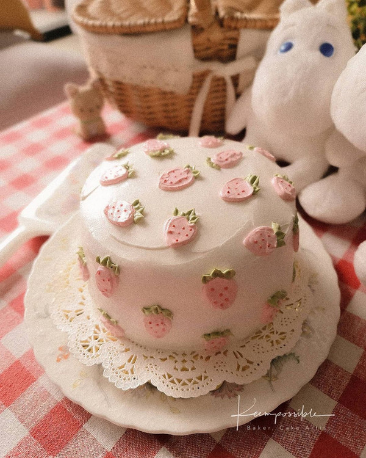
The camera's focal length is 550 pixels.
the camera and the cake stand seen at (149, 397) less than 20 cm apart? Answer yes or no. no
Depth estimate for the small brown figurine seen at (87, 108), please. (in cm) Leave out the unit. 62.6
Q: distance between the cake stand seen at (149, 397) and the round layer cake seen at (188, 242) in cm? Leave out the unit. 11.0
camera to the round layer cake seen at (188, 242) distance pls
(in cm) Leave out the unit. 34.5
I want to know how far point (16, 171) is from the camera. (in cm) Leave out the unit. 61.2
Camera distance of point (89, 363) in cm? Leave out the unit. 37.3
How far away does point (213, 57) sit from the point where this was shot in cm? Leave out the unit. 54.0
